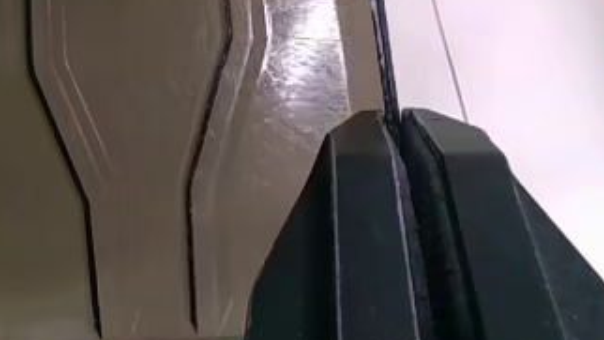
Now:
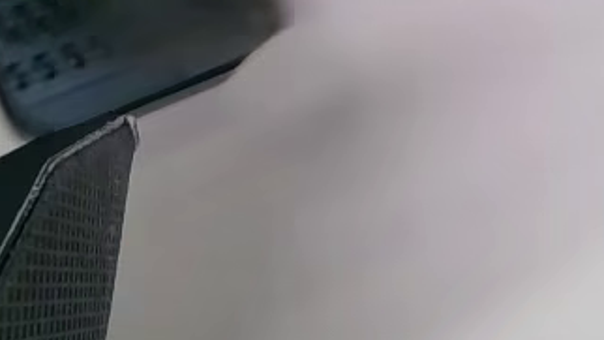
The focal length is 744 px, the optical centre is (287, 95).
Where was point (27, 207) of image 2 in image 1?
on the gripper
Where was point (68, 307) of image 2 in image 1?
on the gripper
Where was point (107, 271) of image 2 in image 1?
on the gripper
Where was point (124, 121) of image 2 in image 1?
on the gripper
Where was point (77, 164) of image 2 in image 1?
on the gripper
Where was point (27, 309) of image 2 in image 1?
on the gripper
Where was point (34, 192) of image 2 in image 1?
on the gripper
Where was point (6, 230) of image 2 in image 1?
on the gripper
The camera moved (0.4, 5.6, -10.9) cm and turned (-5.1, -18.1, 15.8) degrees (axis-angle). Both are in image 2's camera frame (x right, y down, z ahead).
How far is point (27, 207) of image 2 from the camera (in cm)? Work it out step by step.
Same point in image 1: it moves with the camera, so can't triangulate
Estimated depth: about 7.0 cm
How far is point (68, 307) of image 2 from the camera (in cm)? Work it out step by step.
Same point in image 1: it moves with the camera, so can't triangulate
Estimated depth: about 7.6 cm
